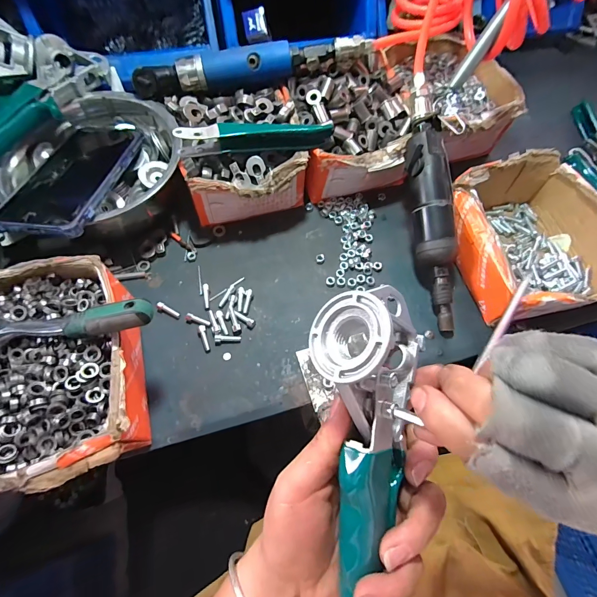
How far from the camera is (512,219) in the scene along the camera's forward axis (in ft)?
1.368

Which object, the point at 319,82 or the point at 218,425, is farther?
the point at 319,82

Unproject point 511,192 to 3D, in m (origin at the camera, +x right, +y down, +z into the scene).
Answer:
(0.258, -0.129, 0.412)

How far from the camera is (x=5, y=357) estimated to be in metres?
0.270

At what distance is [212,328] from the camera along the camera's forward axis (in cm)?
34.8

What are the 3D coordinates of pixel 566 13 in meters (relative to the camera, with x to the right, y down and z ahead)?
(0.443, -0.471, 0.561)

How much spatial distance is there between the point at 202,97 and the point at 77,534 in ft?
2.476

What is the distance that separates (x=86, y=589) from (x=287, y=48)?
0.882 meters

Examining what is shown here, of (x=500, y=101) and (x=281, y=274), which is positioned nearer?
(x=281, y=274)

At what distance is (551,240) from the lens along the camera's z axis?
407 mm

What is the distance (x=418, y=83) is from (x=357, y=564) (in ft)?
1.374

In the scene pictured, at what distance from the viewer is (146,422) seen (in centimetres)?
29.6

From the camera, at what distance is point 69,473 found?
232mm

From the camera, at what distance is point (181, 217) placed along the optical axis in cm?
40.6

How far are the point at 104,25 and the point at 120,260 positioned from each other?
322mm

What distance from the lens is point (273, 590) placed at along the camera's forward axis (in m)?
0.197

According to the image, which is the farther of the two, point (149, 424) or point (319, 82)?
point (319, 82)

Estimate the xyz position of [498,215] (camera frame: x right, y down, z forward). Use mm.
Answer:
(246, -102, 418)

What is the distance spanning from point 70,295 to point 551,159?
509mm

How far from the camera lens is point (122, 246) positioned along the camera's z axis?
38.4 cm

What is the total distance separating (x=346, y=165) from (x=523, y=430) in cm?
30.6

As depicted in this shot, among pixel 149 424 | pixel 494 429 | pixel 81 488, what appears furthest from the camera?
pixel 81 488

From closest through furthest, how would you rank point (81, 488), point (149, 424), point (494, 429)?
point (494, 429)
point (149, 424)
point (81, 488)
